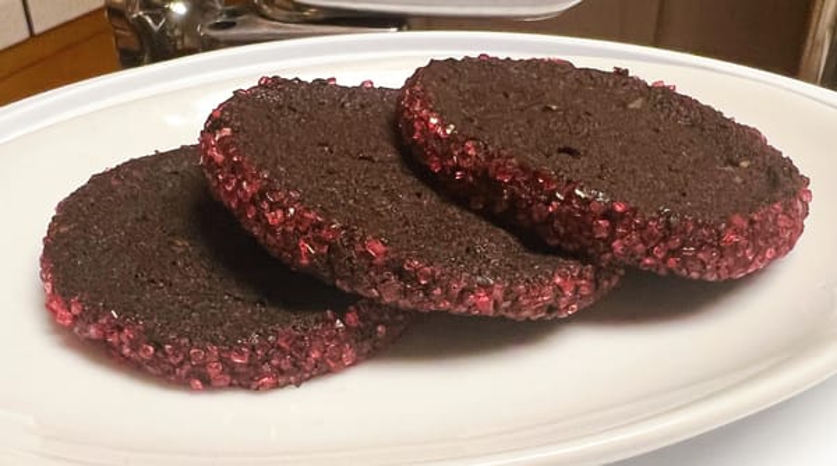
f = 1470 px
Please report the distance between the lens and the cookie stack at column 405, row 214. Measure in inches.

I'd say 7 inches.

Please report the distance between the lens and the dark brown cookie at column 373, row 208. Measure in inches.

I'd say 7 inches.

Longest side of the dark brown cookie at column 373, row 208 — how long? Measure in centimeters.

Maybe 5 centimeters.

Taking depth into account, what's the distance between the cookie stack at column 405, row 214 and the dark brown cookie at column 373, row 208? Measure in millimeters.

Approximately 4 millimeters.

